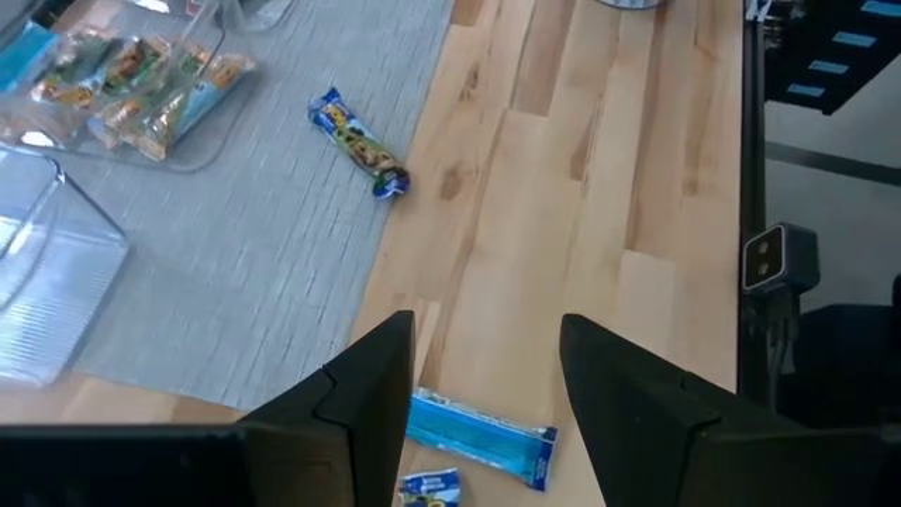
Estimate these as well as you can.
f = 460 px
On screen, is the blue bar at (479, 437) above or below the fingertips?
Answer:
below
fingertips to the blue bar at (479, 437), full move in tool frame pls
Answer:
right 0.7 centimetres; down 16.5 centimetres; forward 15.3 centimetres
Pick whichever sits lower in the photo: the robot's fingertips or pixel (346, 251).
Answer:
the robot's fingertips
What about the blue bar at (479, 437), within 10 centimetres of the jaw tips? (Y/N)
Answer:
N
